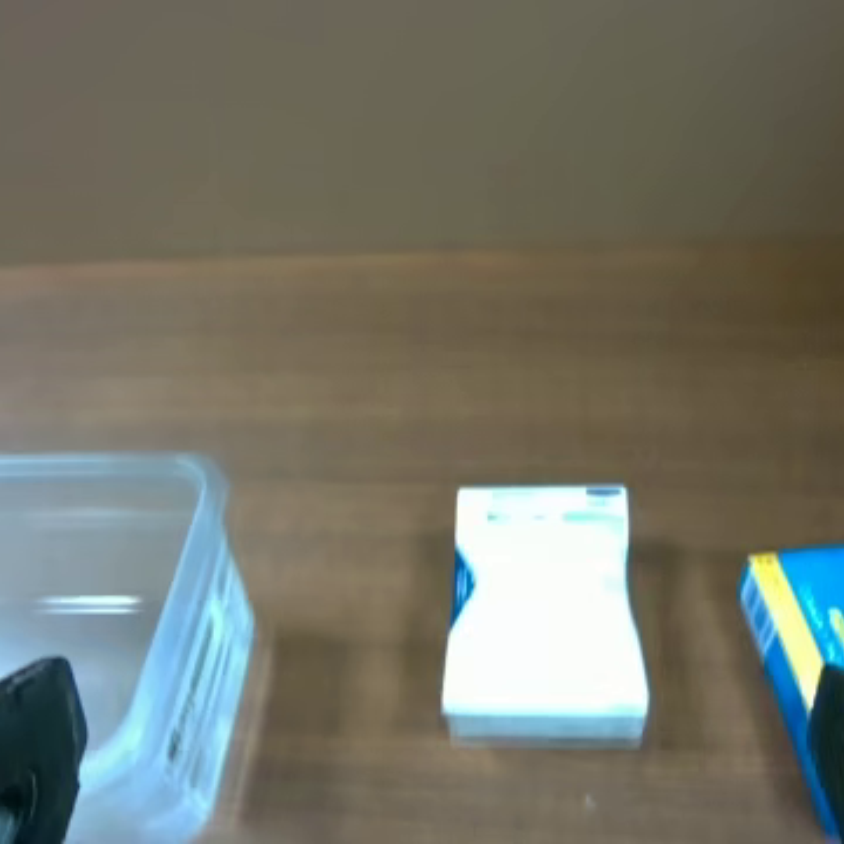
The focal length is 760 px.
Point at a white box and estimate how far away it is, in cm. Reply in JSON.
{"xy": [545, 676], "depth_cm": 29.7}
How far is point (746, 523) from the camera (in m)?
0.39
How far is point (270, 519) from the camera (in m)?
0.41
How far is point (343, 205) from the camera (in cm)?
56.4
